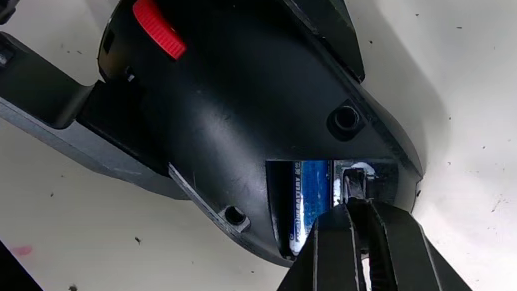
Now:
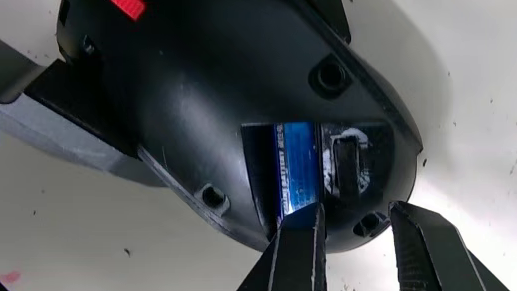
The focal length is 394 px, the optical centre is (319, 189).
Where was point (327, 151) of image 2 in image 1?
[338, 180]
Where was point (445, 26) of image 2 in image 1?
[452, 75]
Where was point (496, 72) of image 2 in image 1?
[492, 122]
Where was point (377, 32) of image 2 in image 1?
[391, 73]
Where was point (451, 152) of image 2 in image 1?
[443, 187]
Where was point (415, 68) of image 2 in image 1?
[421, 109]
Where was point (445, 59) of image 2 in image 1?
[448, 105]
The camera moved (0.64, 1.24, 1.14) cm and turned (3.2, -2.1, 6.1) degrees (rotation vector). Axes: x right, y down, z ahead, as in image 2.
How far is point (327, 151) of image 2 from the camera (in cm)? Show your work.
In image 1: (338, 180)
Lens distortion: small
With the camera's turn undone = (338, 180) rotated by (-3.2, 2.1, -6.1) degrees = (353, 199)
Parallax in y = 199 − 151 = 48 px
Pixels from centre = 199 − 189 = 10 px
Depth = (focal length × move down − pixels from centre × move ahead) / parallax = (394 × 1.24 − 10 × 1.14) / 48 = (488.56 − 11.4) / 48 = 477.16 / 48 = 9.9 cm
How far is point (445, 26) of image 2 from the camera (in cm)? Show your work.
In image 1: (452, 75)
Lens distortion: small
With the camera's turn undone = (452, 75) rotated by (-3.2, 2.1, -6.1) degrees = (454, 83)
Parallax in y = 83 − 26 = 57 px
Pixels from centre = 83 − 189 = -106 px
Depth = (focal length × move down − pixels from centre × move ahead) / parallax = (394 × 1.24 − (-106) × 1.14) / 57 = (488.56 − (-120.84)) / 57 = 609.4 / 57 = 10.7 cm
